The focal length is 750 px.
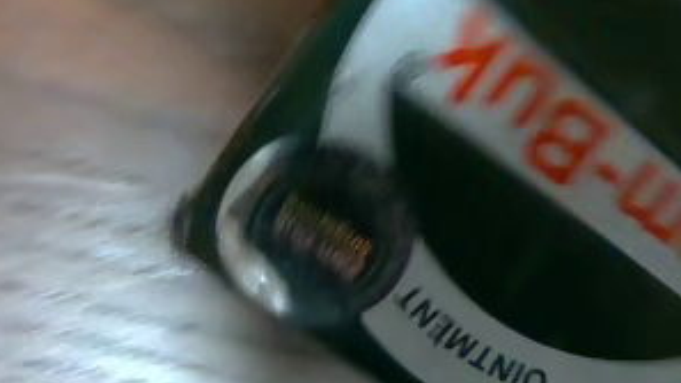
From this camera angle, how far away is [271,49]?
0.09m

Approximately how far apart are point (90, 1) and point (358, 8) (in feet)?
0.10

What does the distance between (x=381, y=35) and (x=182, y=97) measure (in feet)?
0.08

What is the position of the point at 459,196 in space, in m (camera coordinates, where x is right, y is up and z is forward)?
(0.014, -0.001, 0.086)

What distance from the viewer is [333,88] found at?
85 millimetres

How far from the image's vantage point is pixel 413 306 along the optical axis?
89 mm

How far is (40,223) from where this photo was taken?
97 millimetres

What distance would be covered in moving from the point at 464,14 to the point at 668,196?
3.2 cm

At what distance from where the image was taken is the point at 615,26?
8.1 cm

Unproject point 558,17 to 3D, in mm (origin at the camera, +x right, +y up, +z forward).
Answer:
(24, 19, 81)

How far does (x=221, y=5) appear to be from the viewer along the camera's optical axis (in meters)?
0.09

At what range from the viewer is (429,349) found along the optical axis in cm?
9.0

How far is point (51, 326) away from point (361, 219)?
43mm

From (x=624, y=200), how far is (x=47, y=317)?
0.07 meters

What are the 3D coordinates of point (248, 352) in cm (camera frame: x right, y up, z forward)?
(-1.2, -2.1, 10.0)

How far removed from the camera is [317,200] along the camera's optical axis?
3.44 inches

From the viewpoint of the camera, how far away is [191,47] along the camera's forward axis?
91 mm
